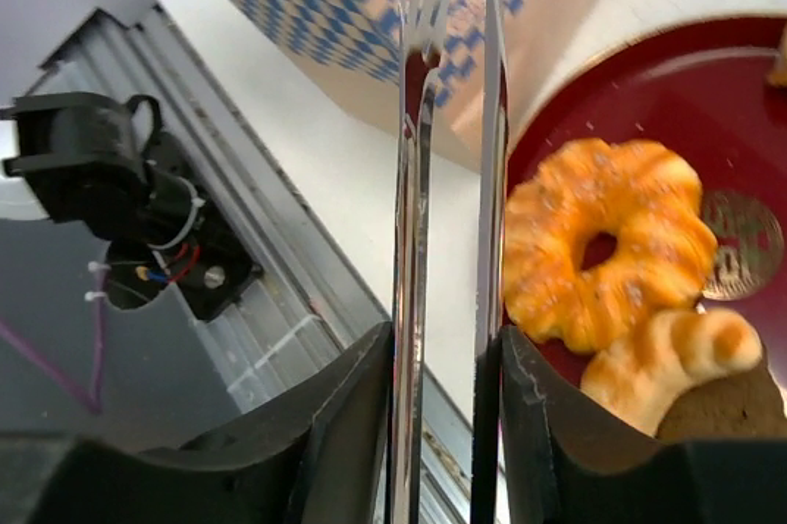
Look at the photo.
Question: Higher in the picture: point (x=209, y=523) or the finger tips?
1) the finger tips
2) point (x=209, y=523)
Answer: 1)

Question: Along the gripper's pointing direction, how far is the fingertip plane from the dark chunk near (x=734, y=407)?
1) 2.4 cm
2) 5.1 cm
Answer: 2)

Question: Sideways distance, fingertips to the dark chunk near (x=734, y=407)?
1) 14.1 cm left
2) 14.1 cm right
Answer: 2)

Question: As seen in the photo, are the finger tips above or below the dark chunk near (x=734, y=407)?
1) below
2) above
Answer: 2)

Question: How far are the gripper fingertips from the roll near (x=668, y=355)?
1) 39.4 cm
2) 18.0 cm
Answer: 2)

